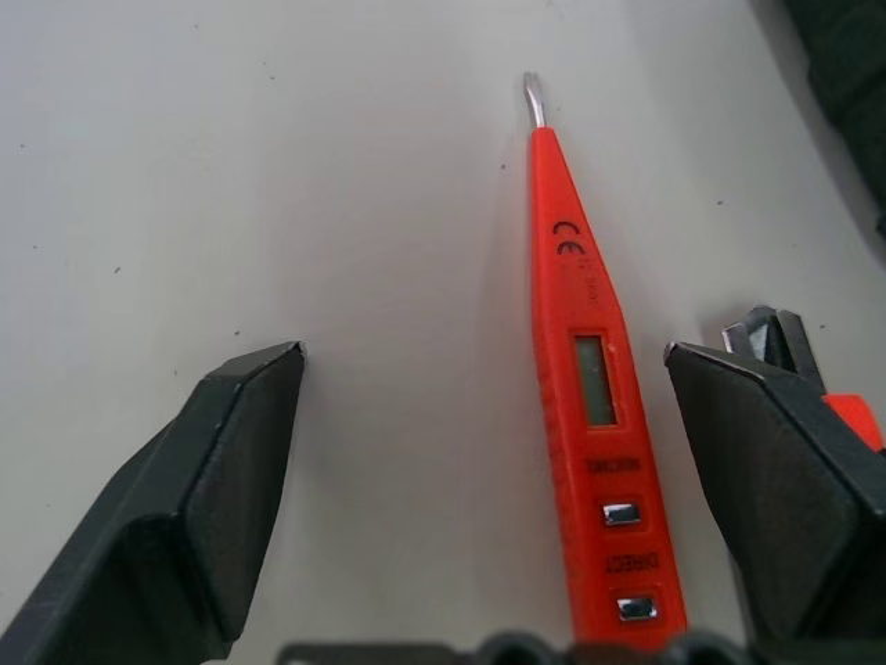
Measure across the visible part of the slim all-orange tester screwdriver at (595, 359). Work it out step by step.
True size: about 1.7 cm
Endpoints: (537, 370), (630, 354)
Size in the image = sqrt((630 - 537)^2 + (370 - 354)^2) = 94 px
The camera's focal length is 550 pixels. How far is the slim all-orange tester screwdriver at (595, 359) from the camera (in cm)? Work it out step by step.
Distance from the camera = focal length * true size / size in the image = 550 * 1.7 / 94 = 9.9 cm
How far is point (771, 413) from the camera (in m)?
0.070
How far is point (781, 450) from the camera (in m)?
0.068
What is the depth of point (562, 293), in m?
0.102
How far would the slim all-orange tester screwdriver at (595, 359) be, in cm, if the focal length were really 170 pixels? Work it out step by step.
Distance from the camera = focal length * true size / size in the image = 170 * 1.7 / 94 = 3.1 cm
